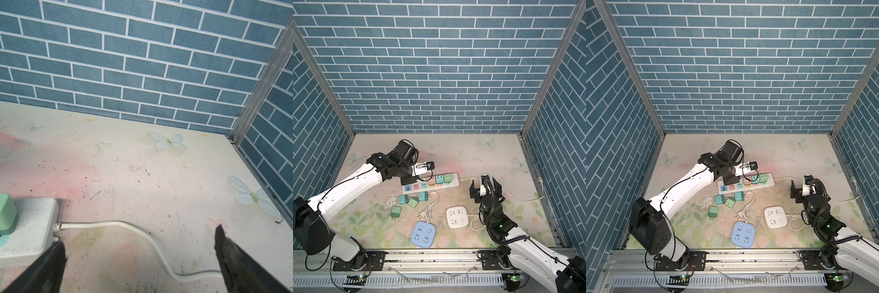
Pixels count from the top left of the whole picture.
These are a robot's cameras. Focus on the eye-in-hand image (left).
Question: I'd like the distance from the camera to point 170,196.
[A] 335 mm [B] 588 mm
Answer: [A] 335 mm

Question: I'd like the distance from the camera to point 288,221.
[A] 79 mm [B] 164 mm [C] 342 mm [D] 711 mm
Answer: [C] 342 mm

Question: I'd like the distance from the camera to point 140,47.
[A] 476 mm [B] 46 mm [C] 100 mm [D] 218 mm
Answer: [A] 476 mm

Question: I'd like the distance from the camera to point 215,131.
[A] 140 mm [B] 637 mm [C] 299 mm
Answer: [B] 637 mm

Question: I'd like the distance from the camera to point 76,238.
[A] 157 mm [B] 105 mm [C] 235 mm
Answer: [C] 235 mm

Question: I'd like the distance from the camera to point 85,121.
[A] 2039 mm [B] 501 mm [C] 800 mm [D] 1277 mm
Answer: [B] 501 mm

